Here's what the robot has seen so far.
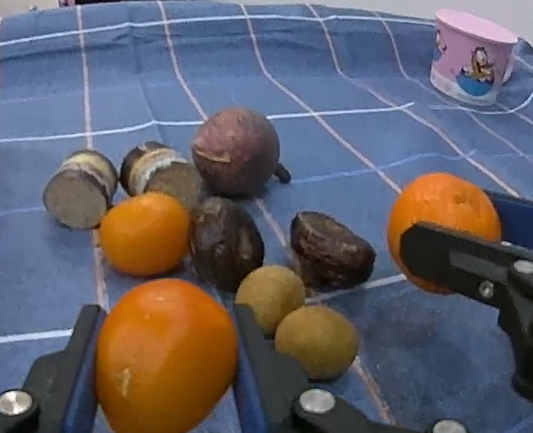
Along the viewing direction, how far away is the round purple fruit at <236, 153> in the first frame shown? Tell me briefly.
22.3 centimetres.
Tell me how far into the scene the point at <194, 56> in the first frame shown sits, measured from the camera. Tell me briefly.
Maybe 42.6 centimetres.
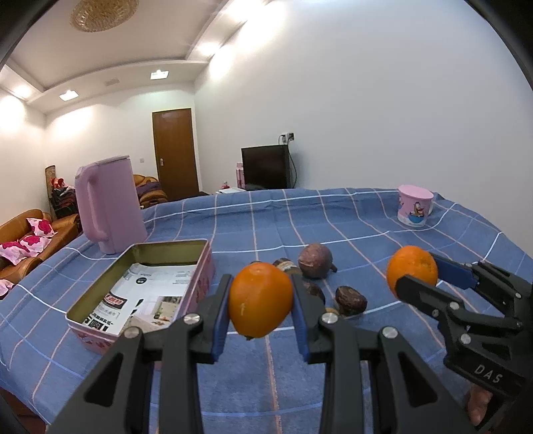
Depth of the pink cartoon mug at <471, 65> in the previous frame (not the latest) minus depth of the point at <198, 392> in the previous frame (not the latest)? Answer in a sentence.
My estimate is 33.8 centimetres.
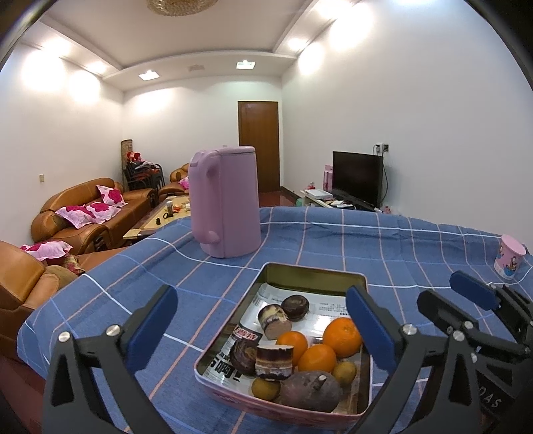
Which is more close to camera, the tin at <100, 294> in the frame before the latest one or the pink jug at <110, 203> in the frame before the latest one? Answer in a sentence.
It looks like the tin is nearer.
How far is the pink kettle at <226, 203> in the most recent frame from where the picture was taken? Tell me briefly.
Maybe 37.4 centimetres.
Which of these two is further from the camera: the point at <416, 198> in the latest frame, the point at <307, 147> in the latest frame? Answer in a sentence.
The point at <307, 147> in the latest frame is farther.
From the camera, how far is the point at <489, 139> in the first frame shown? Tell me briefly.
Maybe 36.7 centimetres.
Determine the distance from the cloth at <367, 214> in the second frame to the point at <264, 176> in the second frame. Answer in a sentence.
It comes to 161.9 centimetres.
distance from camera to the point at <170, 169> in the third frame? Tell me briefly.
389.0 centimetres.
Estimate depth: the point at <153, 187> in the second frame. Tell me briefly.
Around 318.3 centimetres.
